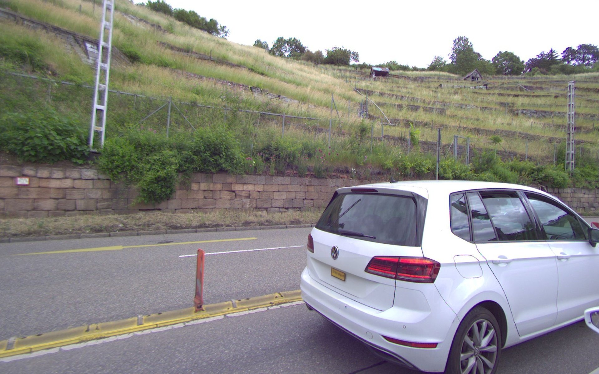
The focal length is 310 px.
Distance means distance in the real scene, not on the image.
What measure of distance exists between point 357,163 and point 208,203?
694 cm

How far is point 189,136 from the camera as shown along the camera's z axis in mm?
11656

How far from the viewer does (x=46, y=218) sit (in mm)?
8086

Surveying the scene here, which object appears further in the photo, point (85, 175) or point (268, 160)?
point (268, 160)

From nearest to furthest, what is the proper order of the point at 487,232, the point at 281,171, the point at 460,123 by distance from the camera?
the point at 487,232
the point at 281,171
the point at 460,123

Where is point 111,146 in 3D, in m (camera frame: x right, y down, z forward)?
(-5.59, -1.20, 9.03)

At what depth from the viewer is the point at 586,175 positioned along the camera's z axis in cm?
2057

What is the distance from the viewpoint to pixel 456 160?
1753 centimetres

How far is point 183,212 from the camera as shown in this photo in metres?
10.1

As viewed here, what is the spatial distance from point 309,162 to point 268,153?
6.03 ft

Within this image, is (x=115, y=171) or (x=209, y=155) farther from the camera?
(x=209, y=155)

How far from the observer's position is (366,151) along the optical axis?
593 inches

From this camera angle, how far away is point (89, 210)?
874cm

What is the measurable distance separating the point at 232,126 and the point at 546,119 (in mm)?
37935

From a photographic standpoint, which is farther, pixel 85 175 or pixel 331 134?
pixel 331 134

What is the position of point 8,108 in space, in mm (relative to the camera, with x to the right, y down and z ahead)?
(-8493, -2244, 8885)

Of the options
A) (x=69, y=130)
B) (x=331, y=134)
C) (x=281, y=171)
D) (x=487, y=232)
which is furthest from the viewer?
(x=331, y=134)

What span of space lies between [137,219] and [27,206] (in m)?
2.60

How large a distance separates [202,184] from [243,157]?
234 cm

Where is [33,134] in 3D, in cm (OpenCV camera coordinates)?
(-710, -139, 812)

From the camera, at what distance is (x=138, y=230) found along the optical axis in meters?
8.72

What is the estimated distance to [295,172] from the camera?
12.3 meters

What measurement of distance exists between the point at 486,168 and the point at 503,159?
2.77 meters
